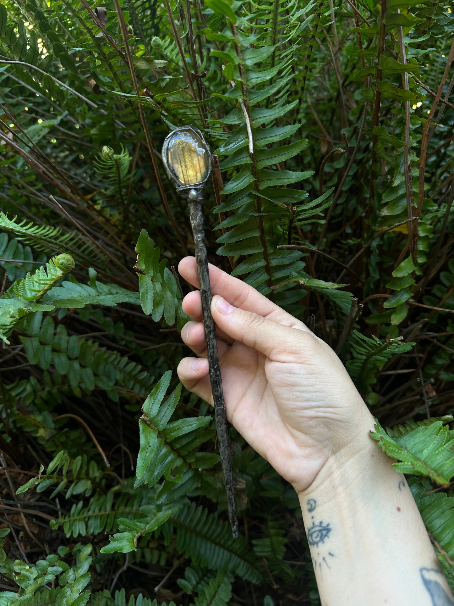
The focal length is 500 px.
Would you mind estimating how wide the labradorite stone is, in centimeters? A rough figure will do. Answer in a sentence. A gripper closing on the labradorite stone needs an opening of about 3 centimetres.
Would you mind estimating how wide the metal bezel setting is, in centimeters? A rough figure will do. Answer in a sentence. A gripper closing on the metal bezel setting needs an opening of about 3 centimetres.
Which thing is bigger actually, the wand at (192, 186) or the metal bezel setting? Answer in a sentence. Looking at the wand at (192, 186) and the metal bezel setting, the one that is larger in reality is the wand.
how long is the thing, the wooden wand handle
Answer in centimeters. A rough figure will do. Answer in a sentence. In the real world, the longest dimension of the wooden wand handle is about 23 centimetres.
